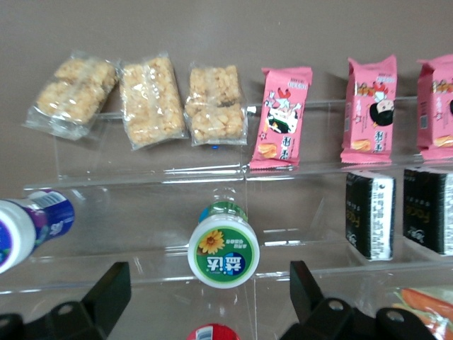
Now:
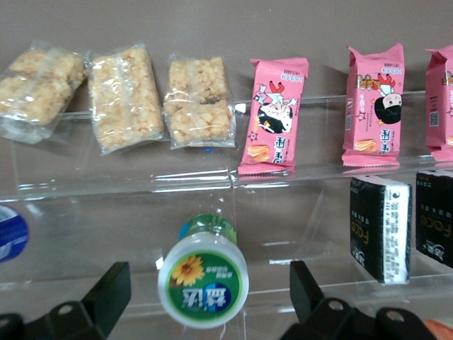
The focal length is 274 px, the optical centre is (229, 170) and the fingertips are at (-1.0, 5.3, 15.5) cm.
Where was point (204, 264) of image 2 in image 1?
[224, 237]
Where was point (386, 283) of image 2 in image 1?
[372, 259]
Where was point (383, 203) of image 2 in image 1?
[371, 193]
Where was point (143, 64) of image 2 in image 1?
[167, 71]
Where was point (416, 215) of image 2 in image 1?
[403, 206]
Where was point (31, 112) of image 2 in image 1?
[74, 113]
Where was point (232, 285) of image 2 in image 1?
[246, 254]
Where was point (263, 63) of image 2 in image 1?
[273, 72]
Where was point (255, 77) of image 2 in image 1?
[266, 84]
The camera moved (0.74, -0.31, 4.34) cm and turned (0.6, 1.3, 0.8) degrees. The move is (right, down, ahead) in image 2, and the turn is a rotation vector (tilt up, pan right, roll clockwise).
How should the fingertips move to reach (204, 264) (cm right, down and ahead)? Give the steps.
In image 1: (224, 237)
Lens distortion: small
Corrected for the turn = (224, 237) rotated by (-0.6, -1.3, -0.8) degrees = (219, 240)
Parallax in y = 240 - 264 = -24 px
Pixels from centre = 240 - 170 = 70 px
Depth = (focal length * move down - pixels from centre * move ahead) / parallax = (274 * (-0.31) - 70 * 4.34) / (-24) = (-84.94 - 303.8) / (-24) = -388.74 / (-24) = 16.2 cm
Right of the camera = (x - centre x) * depth / focal length = (204 - 229) * 16.2 / 274 = -1.5 cm
Down from the camera = (y - centre y) * depth / focal length = (264 - 170) * 16.2 / 274 = 5.6 cm
Offset = (right, down, depth) - fingertips = (-1.5, 5.6, 16.2) - (-1.0, 5.3, 15.5) = (-0.5, 0.3, 0.7) cm
If I closed now, would that point be between the fingertips? maybe
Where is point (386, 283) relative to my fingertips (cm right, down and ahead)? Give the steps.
In image 1: (372, 259)
Lens distortion: small
Corrected for the turn = (372, 259) rotated by (-0.6, -1.3, -0.8) degrees = (366, 259)
Parallax in y = 259 - 283 = -24 px
Pixels from centre = 259 - 170 = 89 px
Depth = (focal length * move down - pixels from centre * move ahead) / parallax = (274 * (-0.31) - 89 * 4.34) / (-24) = (-84.94 - 386.26) / (-24) = -471.2 / (-24) = 19.6 cm
Right of the camera = (x - centre x) * depth / focal length = (386 - 229) * 19.6 / 274 = 11.2 cm
Down from the camera = (y - centre y) * depth / focal length = (283 - 170) * 19.6 / 274 = 8.1 cm
Offset = (right, down, depth) - fingertips = (11.2, 8.1, 19.6) - (-1.0, 5.3, 15.5) = (12.2, 2.8, 4.1) cm
If I closed now, would that point be between the fingertips? no
